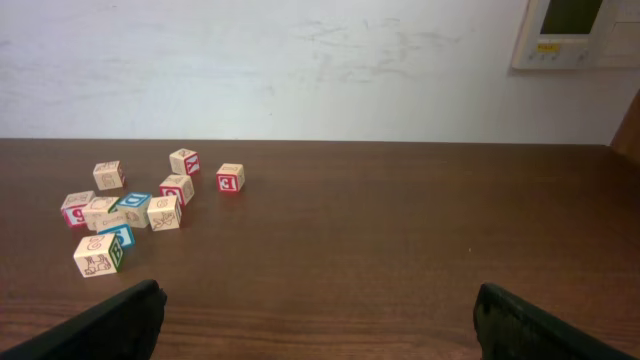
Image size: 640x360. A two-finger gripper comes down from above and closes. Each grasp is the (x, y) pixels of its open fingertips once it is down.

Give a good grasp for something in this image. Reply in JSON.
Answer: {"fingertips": [[73, 265], [131, 257]]}

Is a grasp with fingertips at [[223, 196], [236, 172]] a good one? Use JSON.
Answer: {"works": true}

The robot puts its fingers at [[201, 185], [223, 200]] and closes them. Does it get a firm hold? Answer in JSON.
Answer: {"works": false, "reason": "misses"}

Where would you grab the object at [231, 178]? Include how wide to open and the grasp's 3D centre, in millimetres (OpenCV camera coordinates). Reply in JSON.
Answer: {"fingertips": [[204, 184], [257, 186]], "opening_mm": 76, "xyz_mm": [-124, 9, 465]}

